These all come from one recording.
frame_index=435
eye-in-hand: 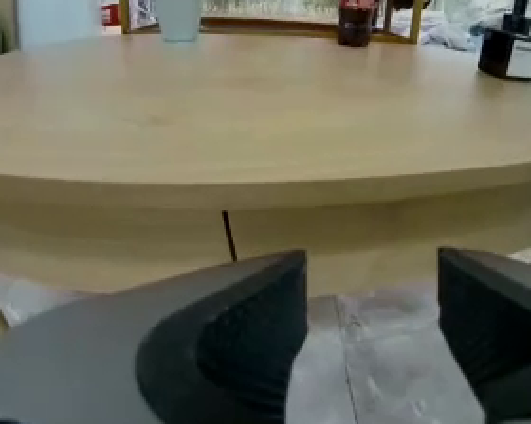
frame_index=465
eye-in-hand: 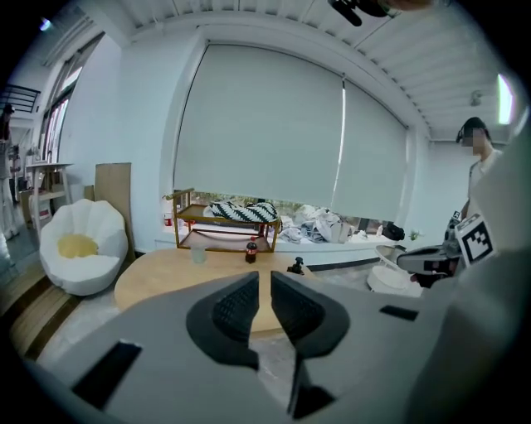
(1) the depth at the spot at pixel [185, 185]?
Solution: Roughly 109.6 centimetres from the viewpoint.
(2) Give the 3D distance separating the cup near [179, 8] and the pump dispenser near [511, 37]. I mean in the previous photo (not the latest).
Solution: My estimate is 49.2 centimetres.
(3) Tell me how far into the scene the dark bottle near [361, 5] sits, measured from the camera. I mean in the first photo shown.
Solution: 35.7 centimetres from the camera.
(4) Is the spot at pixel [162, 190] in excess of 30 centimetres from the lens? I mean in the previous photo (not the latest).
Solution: nope
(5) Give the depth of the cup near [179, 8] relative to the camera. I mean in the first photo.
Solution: Looks like 38.5 centimetres.
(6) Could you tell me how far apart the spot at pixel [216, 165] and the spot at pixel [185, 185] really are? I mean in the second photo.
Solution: ~36.1 centimetres
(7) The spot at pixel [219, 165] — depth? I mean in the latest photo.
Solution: 110.2 centimetres, roughly.
